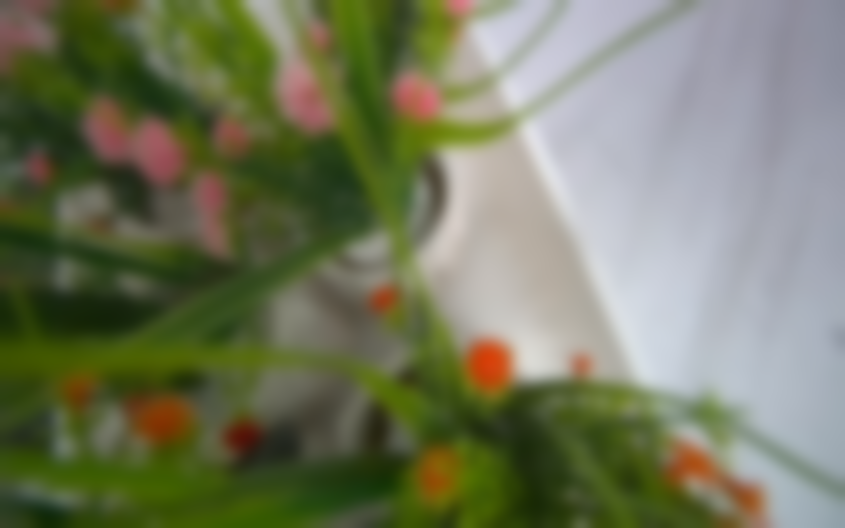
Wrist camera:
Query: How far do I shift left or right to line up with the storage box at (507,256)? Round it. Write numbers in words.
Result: Five centimetres right
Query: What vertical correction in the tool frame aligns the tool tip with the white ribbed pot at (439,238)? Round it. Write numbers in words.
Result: Four centimetres up
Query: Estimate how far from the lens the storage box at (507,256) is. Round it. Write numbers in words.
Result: Twenty centimetres
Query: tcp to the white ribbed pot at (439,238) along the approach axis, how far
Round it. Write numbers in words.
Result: Six centimetres
